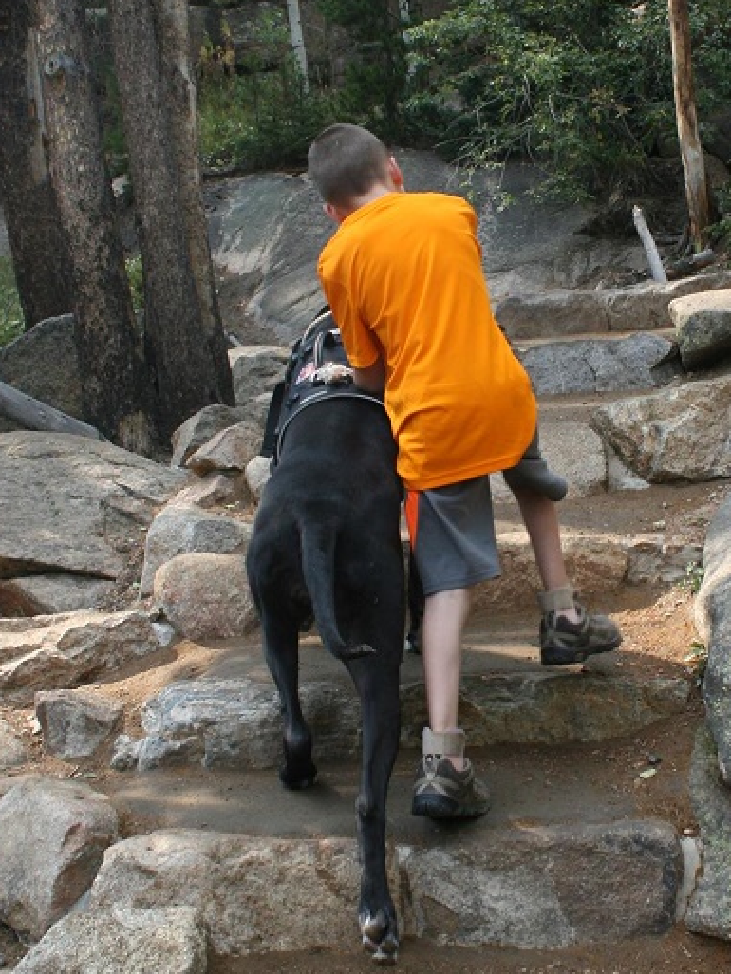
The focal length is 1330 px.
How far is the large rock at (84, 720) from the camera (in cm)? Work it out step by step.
Endpoints: (34, 715), (123, 715)
True span ≈ 34.6 cm
Apparent span = 123 − 34 = 89 px
Distance from the camera = focal length × true span / apparent span = 1330 × 34.6 / 89 = 517.1 cm
